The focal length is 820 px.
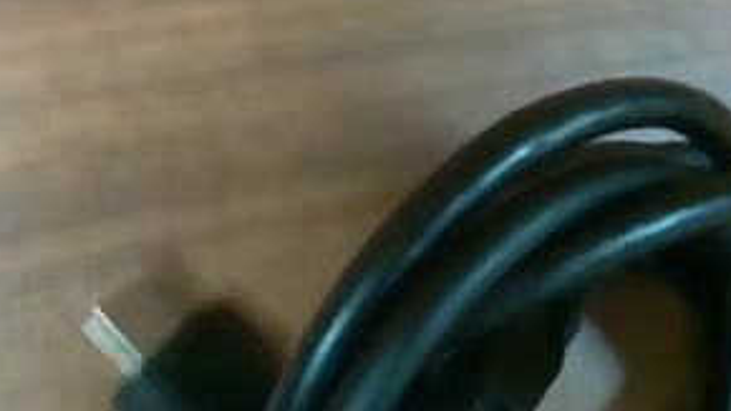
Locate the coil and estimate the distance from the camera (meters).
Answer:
[681,334], 0.145 meters

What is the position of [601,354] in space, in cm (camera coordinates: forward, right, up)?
(14.0, 4.0, -2.5)

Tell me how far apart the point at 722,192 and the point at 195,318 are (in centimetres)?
7.3

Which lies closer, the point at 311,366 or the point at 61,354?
the point at 311,366

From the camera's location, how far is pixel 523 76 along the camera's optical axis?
13.6 centimetres

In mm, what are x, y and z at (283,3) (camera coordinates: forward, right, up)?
(122, -12, 30)

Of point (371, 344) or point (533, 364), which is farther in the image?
point (533, 364)

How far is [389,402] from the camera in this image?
3.43 inches

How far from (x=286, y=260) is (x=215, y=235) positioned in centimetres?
1.1

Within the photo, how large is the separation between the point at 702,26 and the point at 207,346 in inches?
3.94

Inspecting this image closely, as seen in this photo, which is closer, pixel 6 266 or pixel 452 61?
pixel 6 266

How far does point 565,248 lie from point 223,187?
0.05 meters

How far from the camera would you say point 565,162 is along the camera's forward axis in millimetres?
104

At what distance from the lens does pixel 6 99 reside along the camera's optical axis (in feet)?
0.36

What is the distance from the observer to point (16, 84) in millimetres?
110

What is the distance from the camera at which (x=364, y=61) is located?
127 millimetres

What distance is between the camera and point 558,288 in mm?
99

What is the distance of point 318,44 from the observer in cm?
12.4
